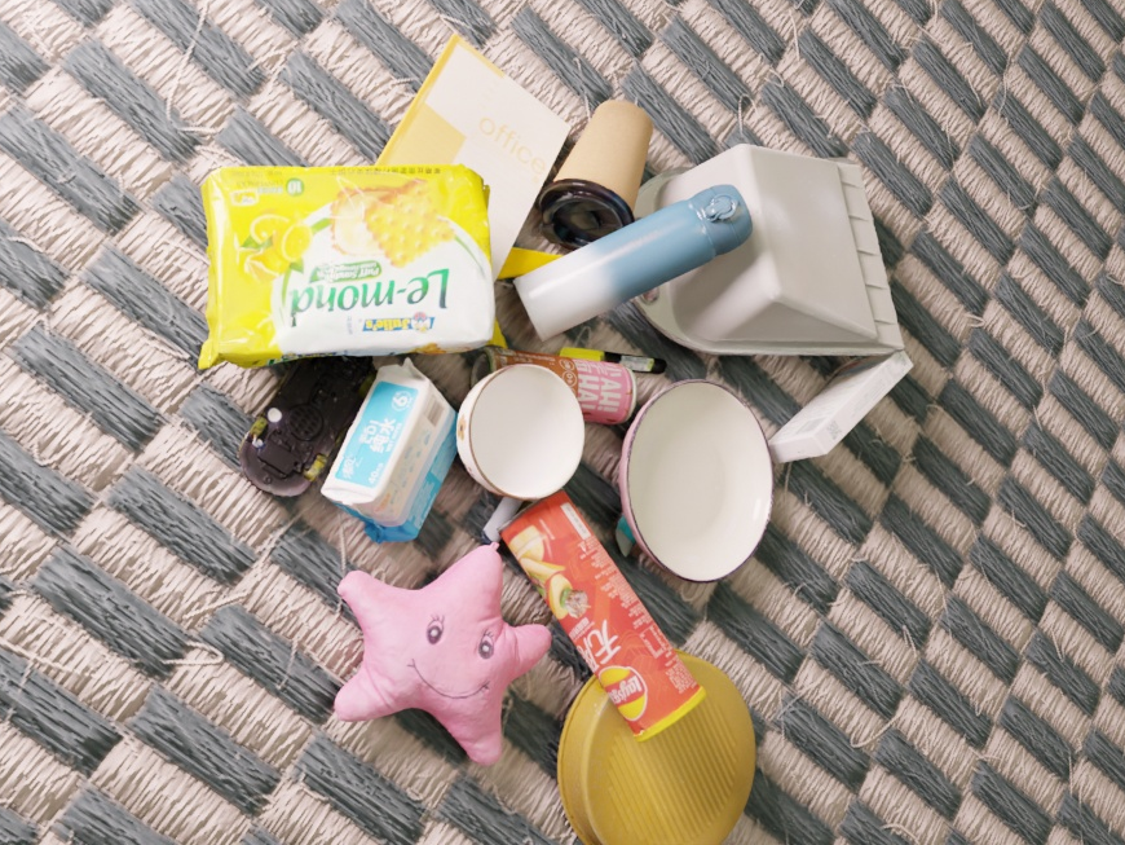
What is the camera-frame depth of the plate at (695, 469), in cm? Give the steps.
Opposite edges: (698, 380), (698, 583)
Physical size across the view ~ 19.3 cm
Apparent size = 583 - 380 = 203 px
Focal length ~ 1190 px
Distance from the camera = focal length * physical size / apparent size = 1190 * 19.3 / 203 = 113.1 cm
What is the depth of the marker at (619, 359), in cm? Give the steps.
Opposite edges: (558, 351), (665, 368)
Physical size across the view ~ 10.4 cm
Apparent size = sqrt((665 - 558)**2 + (368 - 351)**2) = 108 px
Distance from the camera = focal length * physical size / apparent size = 1190 * 10.4 / 108 = 114.6 cm
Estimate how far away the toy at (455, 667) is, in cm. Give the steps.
Opposite edges: (484, 544), (484, 765)
Physical size across the view ~ 18.3 cm
Apparent size = 765 - 544 = 221 px
Distance from the camera = focal length * physical size / apparent size = 1190 * 18.3 / 221 = 98.5 cm
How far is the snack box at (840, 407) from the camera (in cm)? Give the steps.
Opposite edges: (780, 463), (898, 351)
Physical size across the view ~ 16.6 cm
Apparent size = sqrt((898 - 780)**2 + (463 - 351)**2) = 163 px
Distance from the camera = focal length * physical size / apparent size = 1190 * 16.6 / 163 = 121.2 cm
